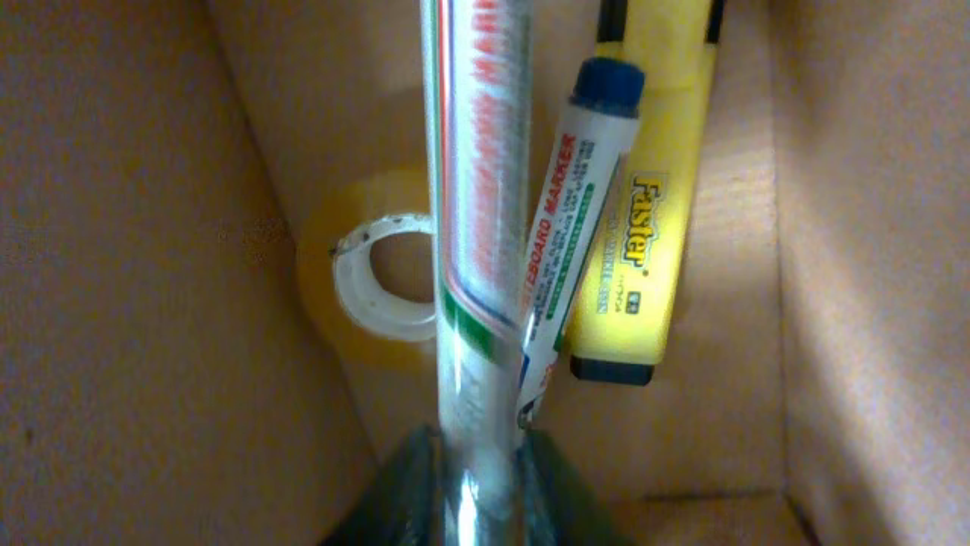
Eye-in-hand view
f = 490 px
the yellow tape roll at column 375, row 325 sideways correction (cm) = left: 2.9
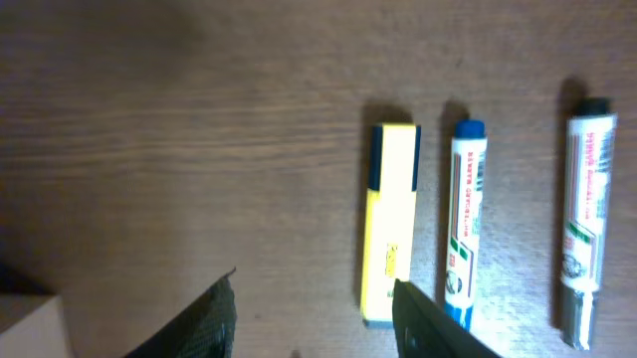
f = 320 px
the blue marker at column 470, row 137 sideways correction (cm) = right: 7.5
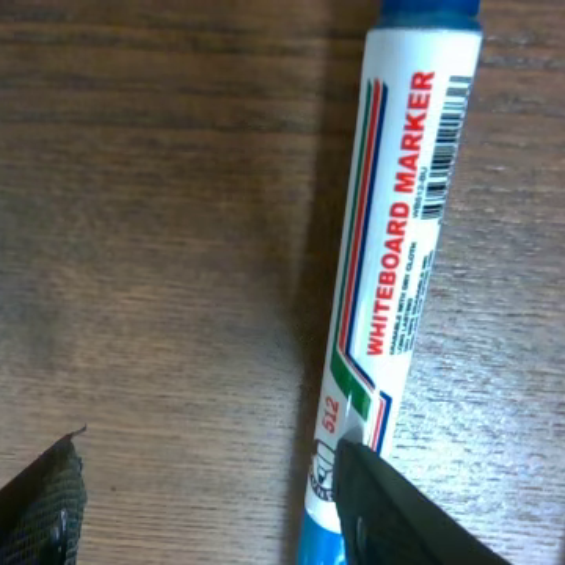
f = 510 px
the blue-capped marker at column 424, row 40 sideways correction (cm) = right: 3.0
